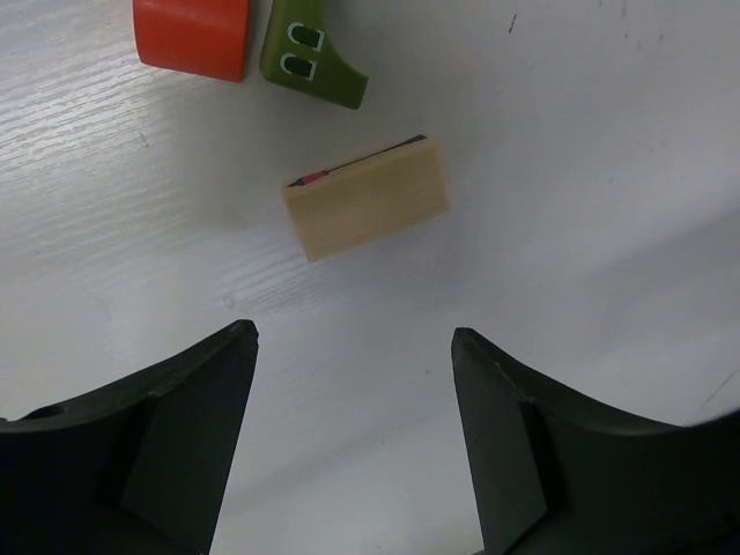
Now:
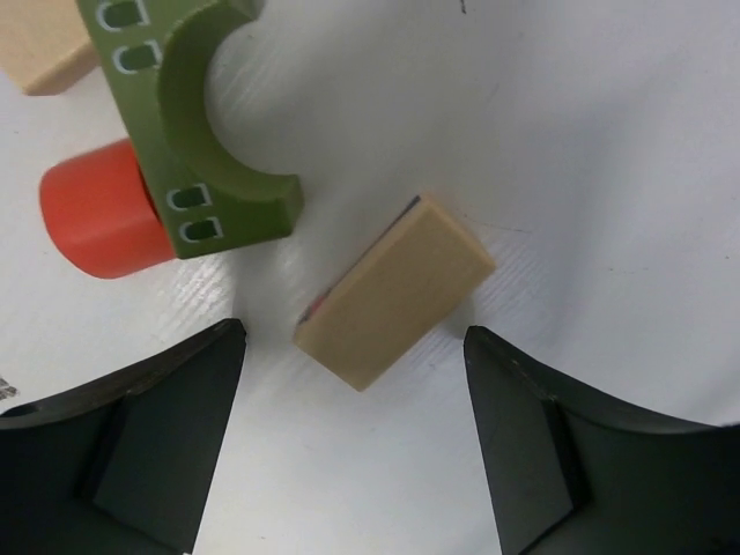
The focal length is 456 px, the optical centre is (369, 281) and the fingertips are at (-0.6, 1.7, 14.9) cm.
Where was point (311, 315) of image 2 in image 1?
[306, 183]
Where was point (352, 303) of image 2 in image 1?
[345, 188]
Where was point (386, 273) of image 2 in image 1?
[381, 178]
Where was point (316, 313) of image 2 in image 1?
[310, 184]
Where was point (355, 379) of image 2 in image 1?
[313, 248]
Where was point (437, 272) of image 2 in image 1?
[414, 194]
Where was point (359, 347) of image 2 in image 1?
[330, 224]
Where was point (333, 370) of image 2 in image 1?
[299, 234]
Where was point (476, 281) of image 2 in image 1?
[434, 213]
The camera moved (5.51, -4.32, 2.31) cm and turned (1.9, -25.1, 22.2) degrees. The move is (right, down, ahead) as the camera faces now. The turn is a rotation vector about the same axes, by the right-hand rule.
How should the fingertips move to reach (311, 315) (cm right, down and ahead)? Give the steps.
Same point in image 1: (306, 183)
Lens distortion: small
Without the rotation = (306, 183) rotated by (-1.9, 25.1, -22.2) degrees = (474, 189)
Disparity in x = 474 − 311 = 163 px
Pixels from centre = 474 − 369 = 105 px
Depth = (focal length × move right − pixels from centre × move ahead) / disparity = (456 × 5.51 − 105 × 2.31) / 163 = (2512.56 − 242.55) / 163 = 2270.01 / 163 = 13.9 cm
Right of the camera = (x − centre x) × depth / focal length = (311 − 369) × 13.9 / 456 = -1.8 cm
Down from the camera = (y − centre y) × depth / focal length = (315 − 281) × 13.9 / 456 = 1.0 cm
Offset = (right, down, depth) − fingertips = (-1.8, 1.0, 13.9) − (-0.6, 1.7, 14.9) = (-1.2, -0.7, -1.0) cm
Would closing now pinch that exact spot? maybe
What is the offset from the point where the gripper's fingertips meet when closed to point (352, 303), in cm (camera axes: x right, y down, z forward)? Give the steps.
Same point in image 1: (345, 188)
Lens distortion: small
Without the rotation = (345, 188) rotated by (-1.9, 25.1, -22.2) degrees = (514, 175)
Disparity in x = 514 − 352 = 162 px
Pixels from centre = 514 − 369 = 145 px
Depth = (focal length × move right − pixels from centre × move ahead) / disparity = (456 × 5.51 − 145 × 2.31) / 162 = (2512.56 − 334.95) / 162 = 2177.61 / 162 = 13.4 cm
Right of the camera = (x − centre x) × depth / focal length = (352 − 369) × 13.4 / 456 = -0.5 cm
Down from the camera = (y − centre y) × depth / focal length = (303 − 281) × 13.4 / 456 = 0.6 cm
Offset = (right, down, depth) − fingertips = (-0.5, 0.6, 13.4) − (-0.6, 1.7, 14.9) = (0.1, -1.1, -1.5) cm
Would closing now pinch that exact spot? maybe
